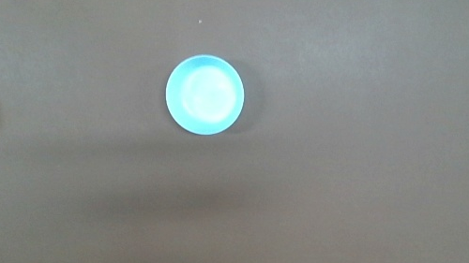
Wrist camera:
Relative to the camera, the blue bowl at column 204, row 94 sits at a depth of 59.2 cm.
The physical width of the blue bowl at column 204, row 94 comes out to 12.3 cm.
